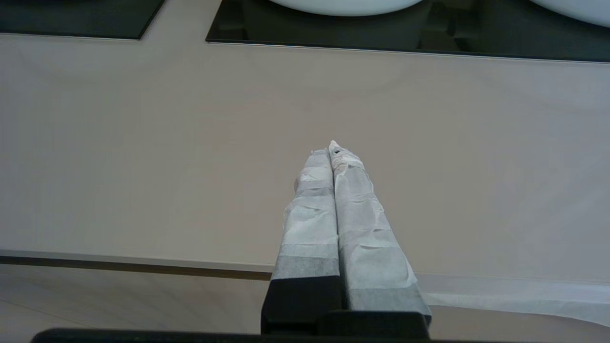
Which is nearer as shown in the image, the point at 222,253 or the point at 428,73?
the point at 222,253

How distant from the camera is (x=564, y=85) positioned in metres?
0.325

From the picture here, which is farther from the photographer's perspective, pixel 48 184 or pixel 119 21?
pixel 119 21

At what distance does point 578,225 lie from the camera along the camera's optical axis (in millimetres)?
240

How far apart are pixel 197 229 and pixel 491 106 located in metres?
0.302

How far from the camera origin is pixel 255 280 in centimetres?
22.3

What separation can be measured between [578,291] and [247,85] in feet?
1.079

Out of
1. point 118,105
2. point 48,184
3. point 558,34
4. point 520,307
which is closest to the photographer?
point 520,307

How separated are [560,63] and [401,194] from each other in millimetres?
266

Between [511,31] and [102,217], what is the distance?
48.5cm

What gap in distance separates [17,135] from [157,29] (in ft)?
0.625

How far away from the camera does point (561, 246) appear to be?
231 millimetres

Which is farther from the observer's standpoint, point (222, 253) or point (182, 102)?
point (182, 102)

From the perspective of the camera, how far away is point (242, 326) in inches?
8.44

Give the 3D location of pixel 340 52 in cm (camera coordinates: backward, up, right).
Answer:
(-35.4, 14.0, 3.9)

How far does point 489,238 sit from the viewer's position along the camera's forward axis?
0.235m

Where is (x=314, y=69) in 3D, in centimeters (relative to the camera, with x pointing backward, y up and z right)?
(-33.9, 11.4, 0.9)

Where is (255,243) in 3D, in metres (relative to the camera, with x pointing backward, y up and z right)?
(-0.232, -0.054, -0.039)

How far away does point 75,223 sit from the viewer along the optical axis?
241mm

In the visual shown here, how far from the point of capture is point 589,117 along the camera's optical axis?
0.983 feet

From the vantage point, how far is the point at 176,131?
29.2cm

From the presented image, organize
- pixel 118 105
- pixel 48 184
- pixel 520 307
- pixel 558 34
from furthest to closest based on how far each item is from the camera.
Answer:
pixel 558 34, pixel 118 105, pixel 48 184, pixel 520 307

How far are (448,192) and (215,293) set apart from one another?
0.201 metres
